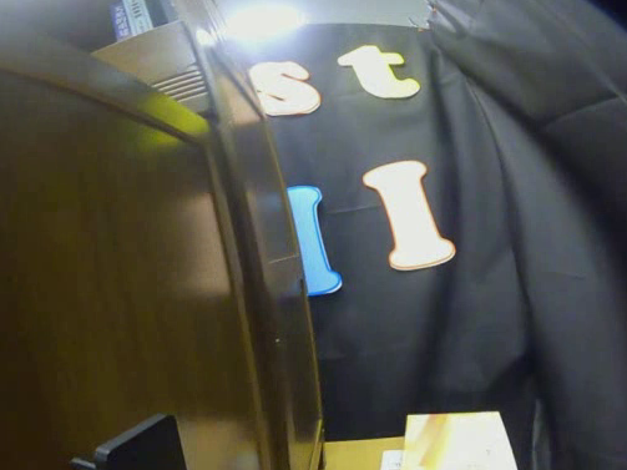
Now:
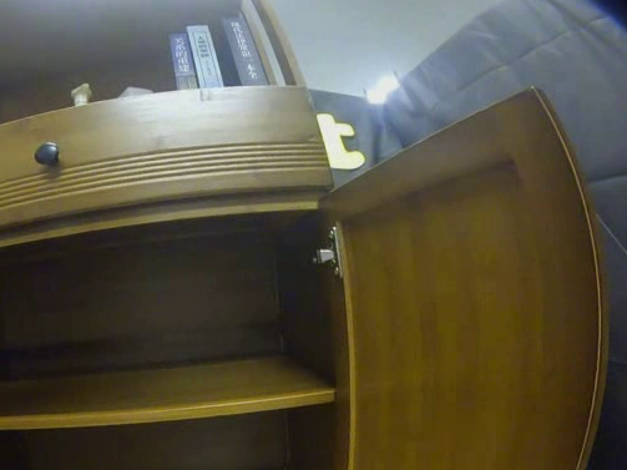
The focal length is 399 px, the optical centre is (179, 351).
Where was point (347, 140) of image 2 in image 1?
[396, 68]
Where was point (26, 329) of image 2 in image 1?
hidden
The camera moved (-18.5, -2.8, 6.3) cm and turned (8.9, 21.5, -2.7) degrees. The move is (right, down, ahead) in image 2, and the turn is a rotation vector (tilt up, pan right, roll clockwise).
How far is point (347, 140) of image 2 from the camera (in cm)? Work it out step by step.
Same point in image 1: (396, 68)
Lens distortion: too large to triangulate
Depth: about 100.2 cm
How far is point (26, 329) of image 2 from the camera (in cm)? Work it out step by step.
Same point in image 1: hidden, so can't triangulate
Depth: about 68.2 cm
